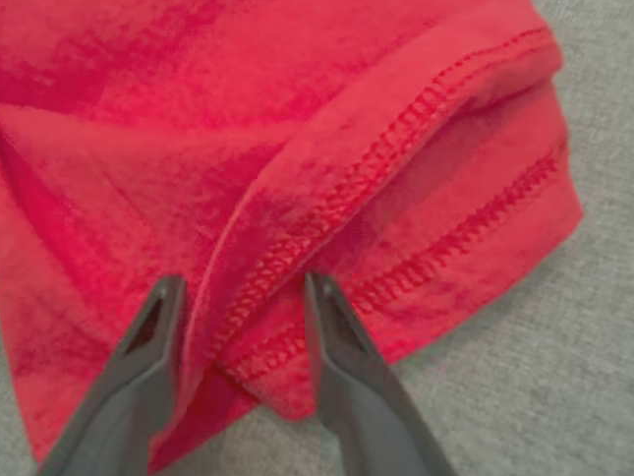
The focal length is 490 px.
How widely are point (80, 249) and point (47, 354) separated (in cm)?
2.6

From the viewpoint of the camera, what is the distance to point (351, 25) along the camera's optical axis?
0.118m

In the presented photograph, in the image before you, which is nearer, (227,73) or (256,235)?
(256,235)

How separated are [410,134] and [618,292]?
0.213 feet

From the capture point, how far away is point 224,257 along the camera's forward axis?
95mm

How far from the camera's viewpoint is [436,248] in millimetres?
110

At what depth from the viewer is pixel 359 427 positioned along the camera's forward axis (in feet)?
0.243

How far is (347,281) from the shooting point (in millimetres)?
109

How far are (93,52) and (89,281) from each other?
0.062m

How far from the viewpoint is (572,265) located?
0.127m

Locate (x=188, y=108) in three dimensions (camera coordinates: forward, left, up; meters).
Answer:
(0.121, 0.033, 0.033)

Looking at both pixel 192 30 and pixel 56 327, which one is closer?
pixel 56 327

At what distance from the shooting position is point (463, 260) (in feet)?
0.363

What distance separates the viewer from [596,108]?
0.152 m

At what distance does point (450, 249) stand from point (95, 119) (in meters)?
0.095

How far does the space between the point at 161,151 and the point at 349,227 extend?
45mm

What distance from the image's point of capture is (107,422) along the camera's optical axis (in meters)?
0.070

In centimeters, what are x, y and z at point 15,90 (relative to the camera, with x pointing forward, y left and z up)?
(12.3, 8.4, 4.2)

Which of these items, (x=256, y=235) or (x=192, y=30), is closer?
(x=256, y=235)

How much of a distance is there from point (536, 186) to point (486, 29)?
3.5 cm

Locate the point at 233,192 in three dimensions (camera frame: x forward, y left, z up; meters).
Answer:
(0.104, 0.018, 0.010)
